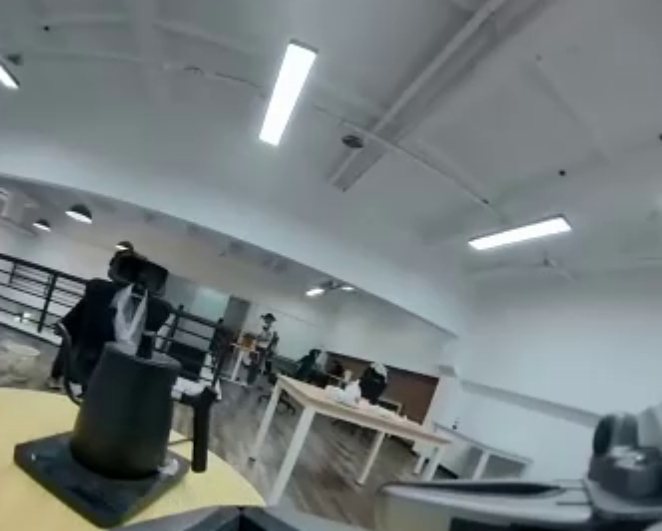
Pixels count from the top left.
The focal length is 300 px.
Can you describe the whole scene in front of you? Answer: I see a tilted view of a large indoor room with white walls, a white ceiling and bright strip lights. Close to me, a black kettle-like container with a handle stands on a dark base on a yellow surface. Farther back there are a light wooden-topped table with white legs, a black railing and some people.
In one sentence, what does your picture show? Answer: It shows a tilted view of a bright, white-walled workspace, with a black kettle-like container on a yellow tabletop nearby and a long table farther back.
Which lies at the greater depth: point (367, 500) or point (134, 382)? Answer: Point (367, 500).
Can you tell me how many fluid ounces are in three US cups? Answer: Three US cups are 24 US fluid ounces.
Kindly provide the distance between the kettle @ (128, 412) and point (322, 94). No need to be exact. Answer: About 3.6 m.
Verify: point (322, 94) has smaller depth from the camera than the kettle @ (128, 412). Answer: No.
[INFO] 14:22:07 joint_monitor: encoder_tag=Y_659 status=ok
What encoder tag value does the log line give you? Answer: The encoder tag is Y_659.
